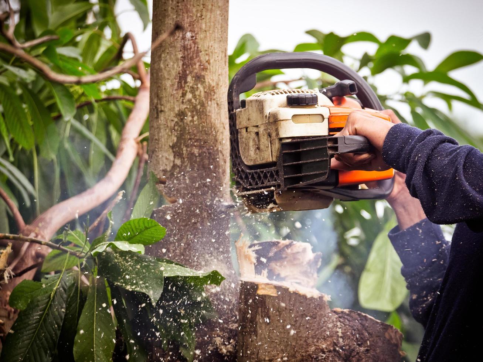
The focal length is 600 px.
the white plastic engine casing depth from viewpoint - 987 mm
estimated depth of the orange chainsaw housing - 1014 mm
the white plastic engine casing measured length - 168 mm
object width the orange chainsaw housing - 105 mm
